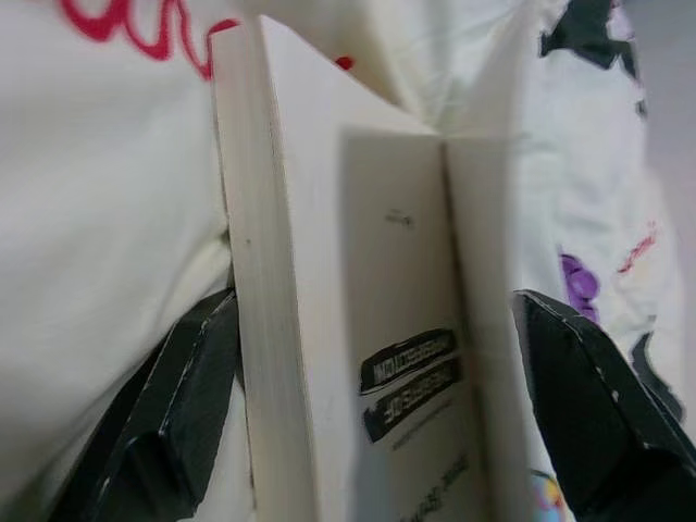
depth at the spot at <315, 300> (millimeters): 99
the page block at <327, 360> z-depth (millimeters): 100
distance from camera to the spot at <37, 140> (millimeters): 68
